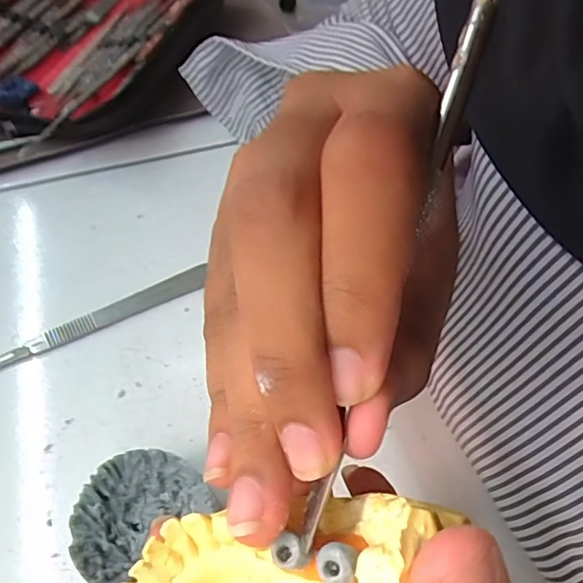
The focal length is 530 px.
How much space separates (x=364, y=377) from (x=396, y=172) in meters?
0.035

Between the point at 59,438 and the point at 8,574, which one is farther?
the point at 59,438

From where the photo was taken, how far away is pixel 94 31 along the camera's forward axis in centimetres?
39.8

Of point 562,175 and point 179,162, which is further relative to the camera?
point 179,162

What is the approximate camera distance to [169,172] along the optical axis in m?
0.332

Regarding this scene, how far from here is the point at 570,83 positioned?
14.7cm

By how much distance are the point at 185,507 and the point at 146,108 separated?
242 millimetres

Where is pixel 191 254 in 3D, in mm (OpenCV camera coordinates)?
(-54, -19, 285)

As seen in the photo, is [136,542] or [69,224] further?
[69,224]

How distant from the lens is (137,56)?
355mm

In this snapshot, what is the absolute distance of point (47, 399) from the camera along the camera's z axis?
23.2 cm

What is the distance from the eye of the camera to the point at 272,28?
443 mm

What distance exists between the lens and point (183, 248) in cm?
28.9

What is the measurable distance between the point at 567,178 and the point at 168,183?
0.236 m

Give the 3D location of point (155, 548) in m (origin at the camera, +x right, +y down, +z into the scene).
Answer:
(-0.029, 0.055, 0.108)

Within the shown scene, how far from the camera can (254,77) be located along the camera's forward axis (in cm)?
31.0

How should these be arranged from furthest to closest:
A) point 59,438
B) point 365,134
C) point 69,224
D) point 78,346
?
point 69,224
point 78,346
point 59,438
point 365,134

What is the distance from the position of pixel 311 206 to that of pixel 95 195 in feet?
0.838

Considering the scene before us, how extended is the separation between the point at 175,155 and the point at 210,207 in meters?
0.053

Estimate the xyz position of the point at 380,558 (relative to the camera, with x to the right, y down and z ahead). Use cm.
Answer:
(1.5, 4.4, 8.5)

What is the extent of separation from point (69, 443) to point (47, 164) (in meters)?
0.184

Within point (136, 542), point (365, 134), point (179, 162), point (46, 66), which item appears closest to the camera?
point (365, 134)

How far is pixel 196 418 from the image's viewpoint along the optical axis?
0.230 meters
